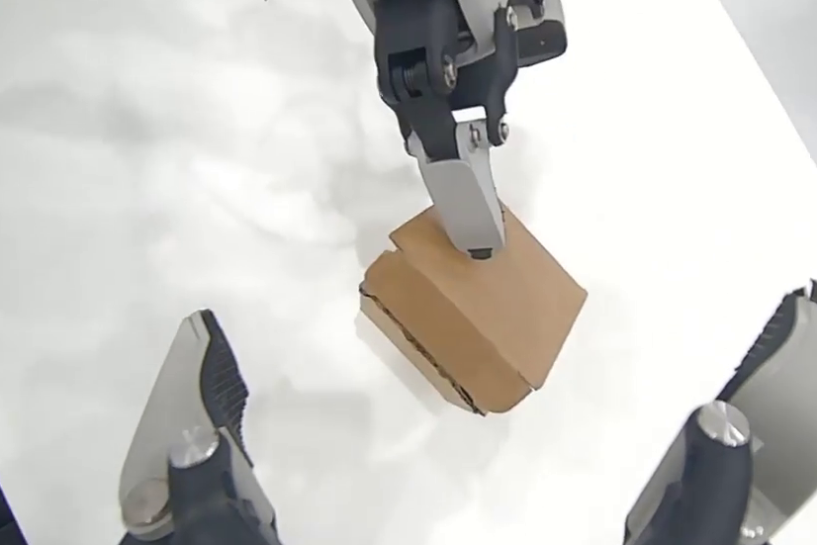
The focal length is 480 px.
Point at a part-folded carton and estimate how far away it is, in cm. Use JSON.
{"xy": [475, 318], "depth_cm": 17.8}
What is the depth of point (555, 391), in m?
0.308
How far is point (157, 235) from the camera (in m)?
0.278
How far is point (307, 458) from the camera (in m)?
0.275
